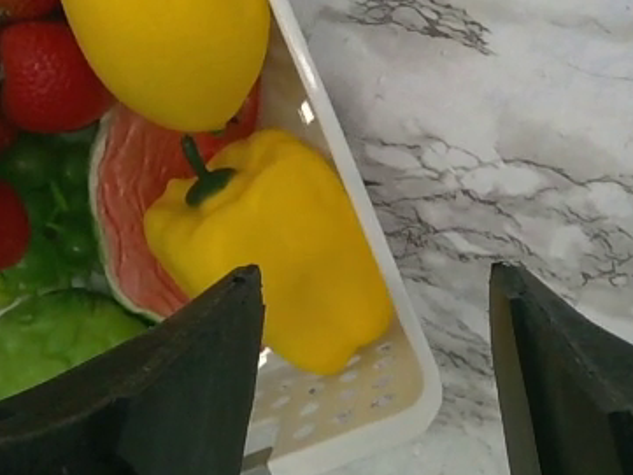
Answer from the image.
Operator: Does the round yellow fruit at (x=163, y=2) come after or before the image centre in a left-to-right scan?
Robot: before
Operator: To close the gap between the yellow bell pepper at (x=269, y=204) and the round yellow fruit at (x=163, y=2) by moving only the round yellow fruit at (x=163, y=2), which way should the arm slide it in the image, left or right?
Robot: right
